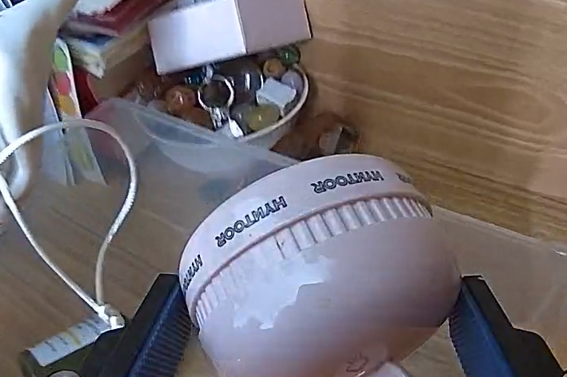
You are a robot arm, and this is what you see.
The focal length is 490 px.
Q: Quick one: the round pink jar narrower than 10 cm?
A: yep
Q: With the small pink box at (x=237, y=28) as the destination, does the round pink jar travel closer to the camera or farther from the camera?
A: farther
Q: The round pink jar won't move. To reach it, does the small pink box at (x=237, y=28) go up or down in the image?
A: down
